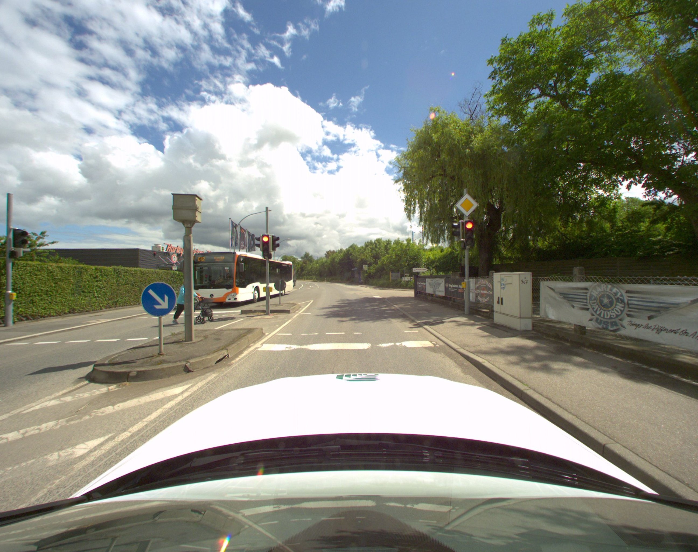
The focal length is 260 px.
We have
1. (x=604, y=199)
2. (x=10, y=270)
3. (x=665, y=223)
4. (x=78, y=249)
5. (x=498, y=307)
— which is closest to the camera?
(x=498, y=307)

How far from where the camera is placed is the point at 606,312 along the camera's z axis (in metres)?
4.41

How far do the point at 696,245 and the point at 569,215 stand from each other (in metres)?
8.45

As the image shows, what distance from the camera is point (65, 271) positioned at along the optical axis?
406 inches

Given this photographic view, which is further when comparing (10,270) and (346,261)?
(346,261)

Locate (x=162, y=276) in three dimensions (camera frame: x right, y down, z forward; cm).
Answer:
(-1164, 14, 1586)

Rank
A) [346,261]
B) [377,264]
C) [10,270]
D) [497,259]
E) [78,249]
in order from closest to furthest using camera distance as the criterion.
[10,270] → [497,259] → [78,249] → [377,264] → [346,261]

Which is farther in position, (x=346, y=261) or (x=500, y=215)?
(x=346, y=261)

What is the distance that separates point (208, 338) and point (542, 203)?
1696cm

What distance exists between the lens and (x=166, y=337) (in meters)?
6.59

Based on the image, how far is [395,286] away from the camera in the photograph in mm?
34300

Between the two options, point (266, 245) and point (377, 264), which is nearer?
point (266, 245)

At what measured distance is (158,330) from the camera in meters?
7.98

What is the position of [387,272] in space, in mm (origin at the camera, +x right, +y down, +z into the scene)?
(5245, -335, 40504)

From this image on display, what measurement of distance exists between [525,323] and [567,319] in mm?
1035

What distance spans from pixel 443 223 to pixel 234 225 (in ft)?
74.9

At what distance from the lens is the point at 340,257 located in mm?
64100

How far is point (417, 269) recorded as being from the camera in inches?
1315

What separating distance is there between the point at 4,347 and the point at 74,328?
236 centimetres

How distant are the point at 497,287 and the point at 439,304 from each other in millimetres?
4971

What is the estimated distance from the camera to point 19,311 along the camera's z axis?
29.0ft

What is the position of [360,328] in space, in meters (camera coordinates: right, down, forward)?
(0.19, 1.53, 7.51)

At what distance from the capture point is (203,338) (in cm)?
574
